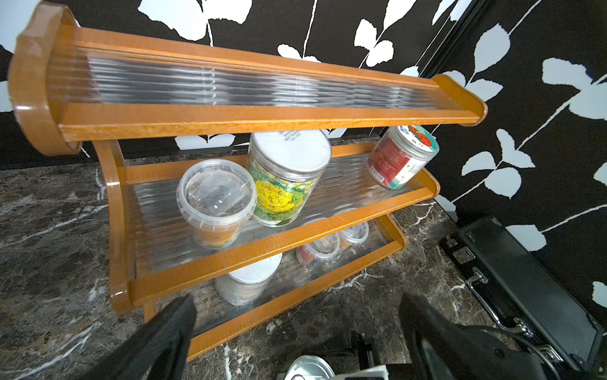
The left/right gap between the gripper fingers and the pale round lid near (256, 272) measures 2.0 inches to the left.
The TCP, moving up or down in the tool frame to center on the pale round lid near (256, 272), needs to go 4.6 inches down.
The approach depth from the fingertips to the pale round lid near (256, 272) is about 4.9 inches.
